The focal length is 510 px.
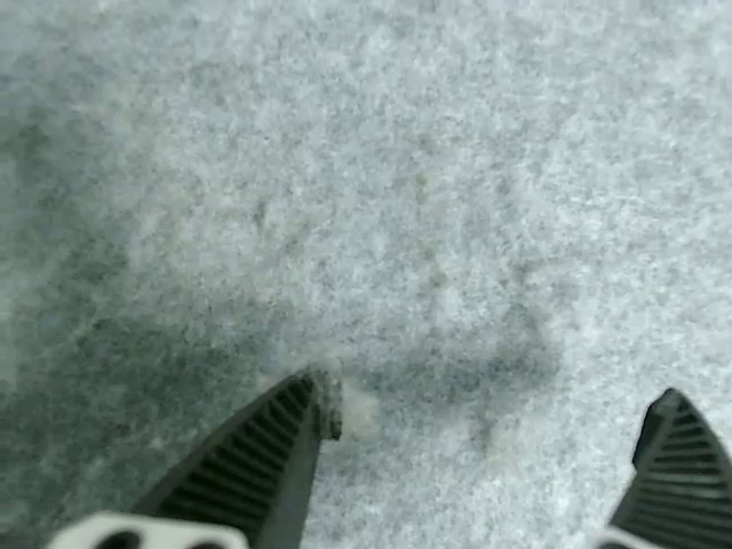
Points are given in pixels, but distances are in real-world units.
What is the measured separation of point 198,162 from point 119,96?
1.14 inches

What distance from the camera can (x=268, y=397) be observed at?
10.6 cm

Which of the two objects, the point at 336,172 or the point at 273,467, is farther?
the point at 336,172

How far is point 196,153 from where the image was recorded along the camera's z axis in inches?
5.62

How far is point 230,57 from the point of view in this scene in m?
0.148

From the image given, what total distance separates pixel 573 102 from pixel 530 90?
0.53 inches

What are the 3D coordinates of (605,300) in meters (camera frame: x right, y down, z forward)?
(0.063, 0.007, 0.145)

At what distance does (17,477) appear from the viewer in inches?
5.03

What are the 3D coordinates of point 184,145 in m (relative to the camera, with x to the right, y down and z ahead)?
(-0.054, -0.036, 0.143)

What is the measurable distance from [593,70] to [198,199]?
0.121 metres

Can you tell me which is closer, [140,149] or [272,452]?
[272,452]

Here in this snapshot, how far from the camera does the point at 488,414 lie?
0.138 m

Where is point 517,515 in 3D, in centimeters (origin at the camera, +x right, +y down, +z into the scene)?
(3.6, 6.2, 13.4)

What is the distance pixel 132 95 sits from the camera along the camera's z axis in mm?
144

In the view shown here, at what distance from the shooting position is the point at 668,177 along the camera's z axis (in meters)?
0.151

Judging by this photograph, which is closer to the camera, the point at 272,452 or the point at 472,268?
the point at 272,452

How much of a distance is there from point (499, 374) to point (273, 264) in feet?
0.223

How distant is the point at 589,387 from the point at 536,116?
0.258 ft

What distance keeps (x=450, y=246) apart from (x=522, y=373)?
4.0 cm

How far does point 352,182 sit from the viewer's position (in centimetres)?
14.5

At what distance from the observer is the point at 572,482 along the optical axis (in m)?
0.137
